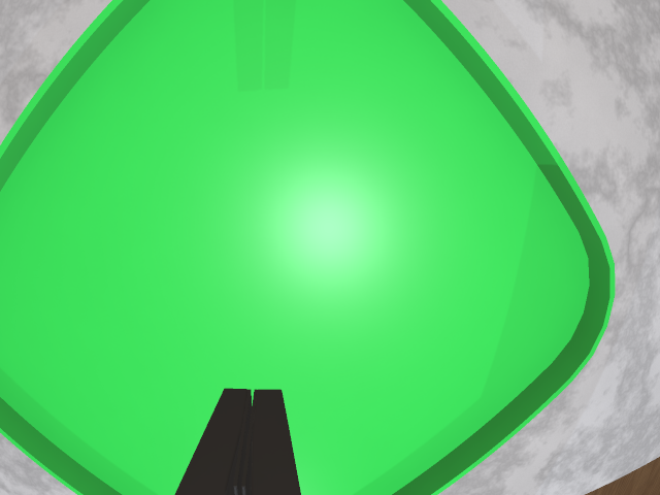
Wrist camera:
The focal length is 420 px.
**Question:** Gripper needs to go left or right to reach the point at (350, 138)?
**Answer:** right

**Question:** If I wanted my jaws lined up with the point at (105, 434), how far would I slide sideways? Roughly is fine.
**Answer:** left: 8 centimetres

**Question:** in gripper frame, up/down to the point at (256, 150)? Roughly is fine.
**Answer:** up: 7 centimetres

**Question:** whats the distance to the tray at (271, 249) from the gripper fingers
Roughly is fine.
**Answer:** about 6 centimetres

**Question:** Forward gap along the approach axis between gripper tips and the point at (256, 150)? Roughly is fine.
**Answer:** about 5 centimetres

